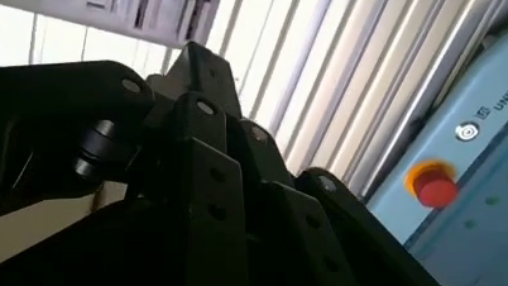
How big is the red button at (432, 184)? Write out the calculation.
Physical size ≈ 3.1 cm
Edges: (426, 171), (444, 206)
Size in the image = sqrt((444 - 426)^2 + (206 - 171)^2) = 39 px
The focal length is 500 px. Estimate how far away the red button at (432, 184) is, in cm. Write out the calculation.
Distance from the camera = focal length * physical size / size in the image = 500 * 3.1 / 39 = 39.7 cm
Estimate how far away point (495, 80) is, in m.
0.35
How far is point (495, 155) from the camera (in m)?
0.39
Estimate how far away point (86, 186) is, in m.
0.11
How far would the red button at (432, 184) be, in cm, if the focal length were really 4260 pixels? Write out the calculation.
Distance from the camera = focal length * physical size / size in the image = 4260 * 3.1 / 39 = 338.6 cm
